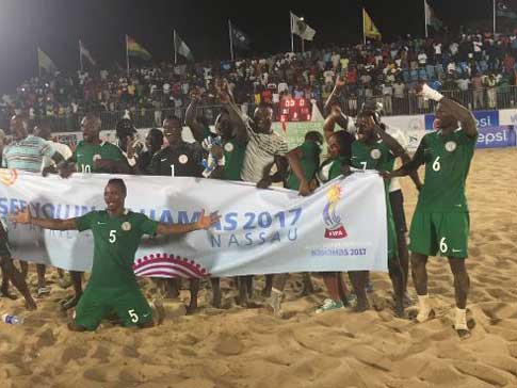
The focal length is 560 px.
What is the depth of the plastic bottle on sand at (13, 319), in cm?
499.2
